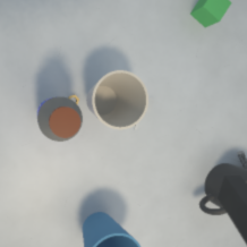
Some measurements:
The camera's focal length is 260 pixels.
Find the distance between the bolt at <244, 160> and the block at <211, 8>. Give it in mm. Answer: 266 millimeters
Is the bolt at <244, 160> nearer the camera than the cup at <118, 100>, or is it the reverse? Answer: The cup is closest.
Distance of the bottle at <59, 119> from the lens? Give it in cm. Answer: It's roughly 24 centimeters from the lens.
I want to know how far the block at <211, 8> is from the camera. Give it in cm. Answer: The block at <211, 8> sits about 42 centimeters away.
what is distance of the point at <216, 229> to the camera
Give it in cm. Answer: Around 50 centimeters.
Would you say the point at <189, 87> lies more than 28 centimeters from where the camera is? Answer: Yes.
